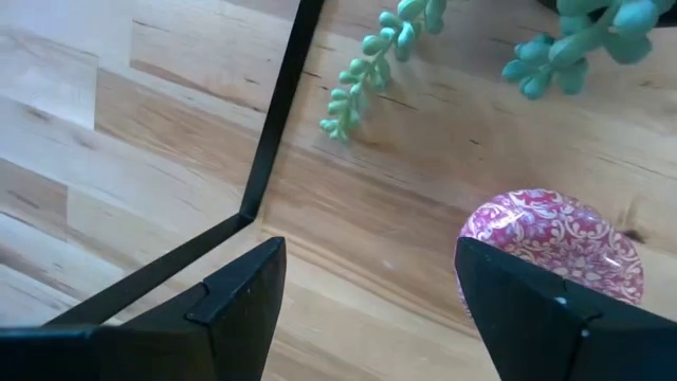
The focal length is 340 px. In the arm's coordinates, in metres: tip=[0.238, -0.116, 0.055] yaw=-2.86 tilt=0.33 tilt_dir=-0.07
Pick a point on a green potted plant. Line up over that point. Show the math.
Green potted plant: at (369, 64)
Spot straight below the gripper: (407, 196)
Error right in the image ≈ -0.018 m
Error up in the image ≈ 0.061 m
Image right, in the arm's axes = (cos(yaw), sin(yaw)) = (cos(-2.86), sin(-2.86)) = (-0.961, -0.278)
Image up, in the arm's axes = (-sin(yaw), cos(yaw)) = (0.278, -0.961)
Move = error right * image right + error up * image up = -0.018 * (-0.961, -0.278) + 0.061 * (0.278, -0.961) = (0.034, -0.054) m
Target = tip + move = (0.238, -0.116) + (0.034, -0.054) = (0.272, -0.170) m
Length of the move = sqrt(0.034^2 + (-0.054)^2) = 0.064 m
Already lined up (within 0.02 m)? 0.064 >= 0.02, so no
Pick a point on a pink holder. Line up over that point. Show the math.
Pink holder: at (555, 249)
Spot straight below the gripper: (407, 196)
Error right in the image ≈ 0.057 m
Error up in the image ≈ -0.005 m
Image right, in the arm's axes = (cos(yaw), sin(yaw)) = (cos(-2.86), sin(-2.86)) = (-0.961, -0.278)
Image up, in the arm's axes = (-sin(yaw), cos(yaw)) = (0.278, -0.961)
Move = error right * image right + error up * image up = 0.057 * (-0.961, -0.278) + (-0.005) * (0.278, -0.961) = (-0.056, -0.011) m
Target = tip + move = (0.238, -0.116) + (-0.056, -0.011) = (0.182, -0.127) m
Length of the move = sqrt((-0.056)^2 + (-0.011)^2) = 0.057 m
Already lined up (within 0.02 m)? 0.057 >= 0.02, so no
